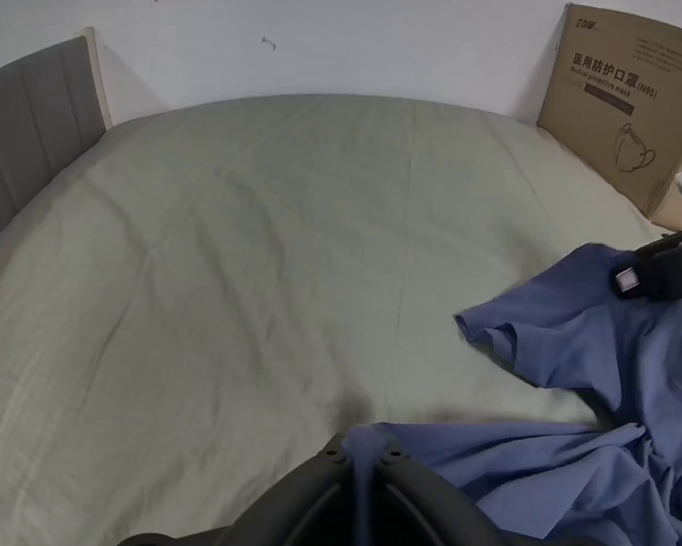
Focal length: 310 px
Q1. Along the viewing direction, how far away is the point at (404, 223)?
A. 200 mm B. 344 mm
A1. B.

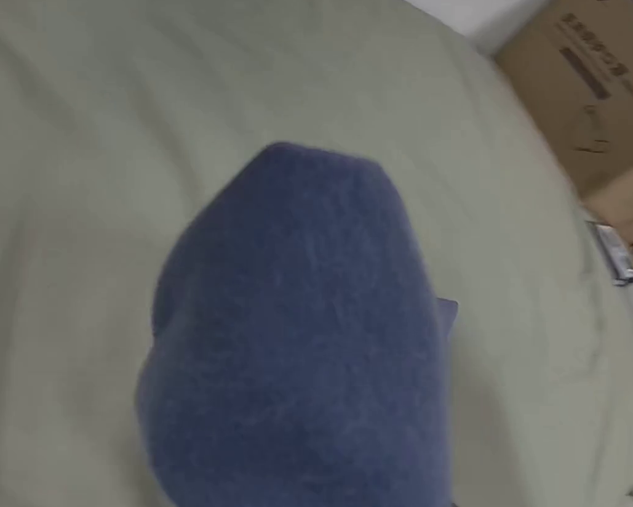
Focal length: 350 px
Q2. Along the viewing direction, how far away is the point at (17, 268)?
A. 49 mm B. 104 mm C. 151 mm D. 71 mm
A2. C.

